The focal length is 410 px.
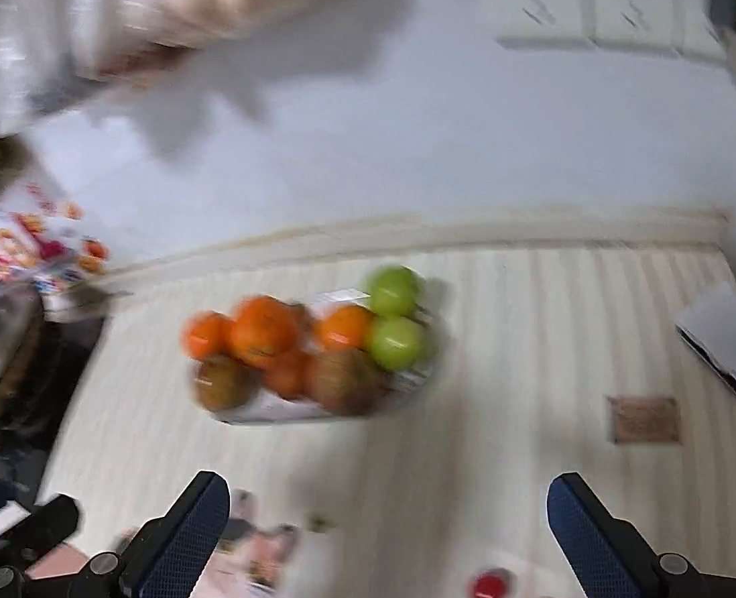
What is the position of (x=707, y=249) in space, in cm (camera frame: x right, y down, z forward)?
(43.1, -8.3, 40.2)

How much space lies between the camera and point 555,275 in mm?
446

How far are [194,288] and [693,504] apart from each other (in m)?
0.720

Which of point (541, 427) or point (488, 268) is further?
point (488, 268)

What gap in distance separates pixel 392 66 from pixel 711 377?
44.0cm

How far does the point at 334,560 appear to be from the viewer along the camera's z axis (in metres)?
0.315

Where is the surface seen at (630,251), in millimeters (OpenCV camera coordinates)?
(318, -70, 436)

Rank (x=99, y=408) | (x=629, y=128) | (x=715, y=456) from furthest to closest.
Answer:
(x=99, y=408)
(x=629, y=128)
(x=715, y=456)

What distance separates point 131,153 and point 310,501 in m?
0.499

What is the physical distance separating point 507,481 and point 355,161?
0.371 metres

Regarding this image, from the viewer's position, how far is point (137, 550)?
6.6 centimetres

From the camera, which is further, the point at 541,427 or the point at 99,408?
the point at 99,408

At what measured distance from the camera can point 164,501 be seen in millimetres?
404

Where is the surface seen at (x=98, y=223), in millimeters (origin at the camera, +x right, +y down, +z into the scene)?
(-464, -148, 606)

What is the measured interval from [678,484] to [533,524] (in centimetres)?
14.0

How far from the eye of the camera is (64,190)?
54.5 cm

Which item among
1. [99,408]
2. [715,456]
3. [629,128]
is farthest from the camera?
[99,408]

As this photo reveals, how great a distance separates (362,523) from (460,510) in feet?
0.291

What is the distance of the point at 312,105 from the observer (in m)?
0.412

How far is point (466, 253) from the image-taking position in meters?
0.508

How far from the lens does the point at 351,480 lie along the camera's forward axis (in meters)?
0.362

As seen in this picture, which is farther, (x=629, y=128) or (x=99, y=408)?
(x=99, y=408)

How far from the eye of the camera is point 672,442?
28.4 cm
